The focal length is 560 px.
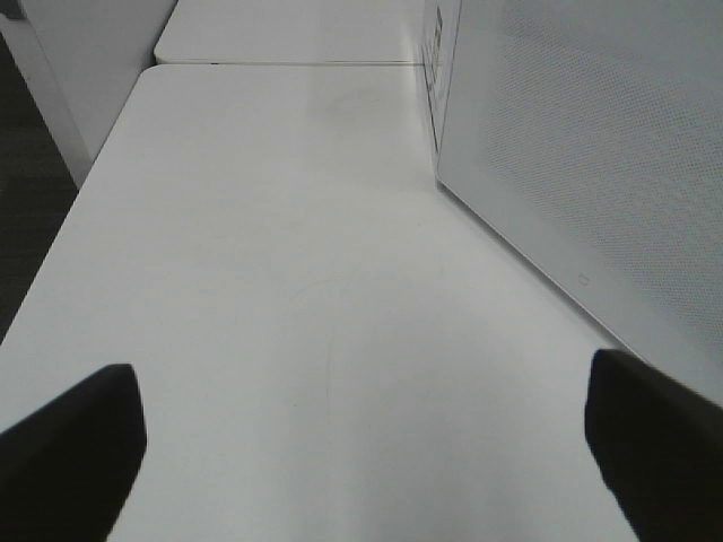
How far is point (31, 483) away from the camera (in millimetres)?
83

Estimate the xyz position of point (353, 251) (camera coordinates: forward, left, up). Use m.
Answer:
(0.493, 0.006, -0.004)

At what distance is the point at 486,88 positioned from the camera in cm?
42.8

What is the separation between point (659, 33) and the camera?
0.294 m

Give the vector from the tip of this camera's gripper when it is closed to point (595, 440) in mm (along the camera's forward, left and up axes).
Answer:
(-3, -49, -9)

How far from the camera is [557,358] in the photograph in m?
0.419

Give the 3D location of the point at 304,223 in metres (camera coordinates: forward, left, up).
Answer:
(0.517, 0.051, 0.022)

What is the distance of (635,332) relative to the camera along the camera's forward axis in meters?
0.402

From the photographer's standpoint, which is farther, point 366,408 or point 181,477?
point 366,408

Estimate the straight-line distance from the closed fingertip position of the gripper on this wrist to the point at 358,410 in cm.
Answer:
28.2

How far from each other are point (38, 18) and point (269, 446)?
1.334 ft

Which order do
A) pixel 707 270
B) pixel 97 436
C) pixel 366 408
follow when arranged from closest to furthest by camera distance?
1. pixel 97 436
2. pixel 707 270
3. pixel 366 408

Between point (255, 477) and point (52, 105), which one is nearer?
point (255, 477)

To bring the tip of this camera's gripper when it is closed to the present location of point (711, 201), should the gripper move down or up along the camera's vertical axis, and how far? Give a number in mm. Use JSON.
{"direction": "up", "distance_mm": 56}

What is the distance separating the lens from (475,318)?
444mm

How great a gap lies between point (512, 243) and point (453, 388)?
149 mm

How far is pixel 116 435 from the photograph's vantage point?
108 millimetres

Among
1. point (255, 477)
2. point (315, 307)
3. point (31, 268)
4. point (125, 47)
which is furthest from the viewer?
point (31, 268)

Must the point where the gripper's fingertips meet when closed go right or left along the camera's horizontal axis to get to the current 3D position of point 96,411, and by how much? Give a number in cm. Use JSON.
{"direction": "left", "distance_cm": 4.7}

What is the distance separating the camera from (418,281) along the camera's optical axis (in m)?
0.469

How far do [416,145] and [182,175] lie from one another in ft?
0.800

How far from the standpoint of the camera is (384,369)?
412mm

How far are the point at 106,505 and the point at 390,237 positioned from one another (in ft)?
1.345

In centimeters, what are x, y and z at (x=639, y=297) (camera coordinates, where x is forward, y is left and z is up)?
(38.3, -19.1, -3.5)

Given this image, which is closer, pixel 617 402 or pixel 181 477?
pixel 617 402

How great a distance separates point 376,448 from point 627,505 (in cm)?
28.1

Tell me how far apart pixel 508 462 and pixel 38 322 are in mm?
366
